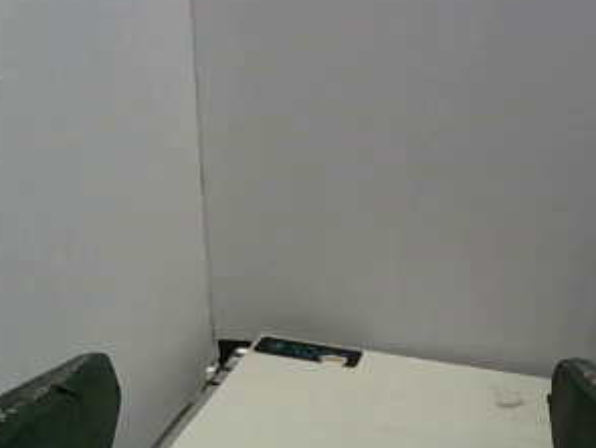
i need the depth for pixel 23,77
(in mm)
Estimated at 518 millimeters.
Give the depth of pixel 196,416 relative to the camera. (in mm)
It's roughly 706 millimeters from the lens.
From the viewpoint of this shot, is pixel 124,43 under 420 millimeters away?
nope
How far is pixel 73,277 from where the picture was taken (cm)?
I'd say 59.2 centimeters.
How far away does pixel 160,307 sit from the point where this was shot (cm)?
Depth: 73.2 centimeters.
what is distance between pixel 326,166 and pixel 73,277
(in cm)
roughly 26.8 centimeters
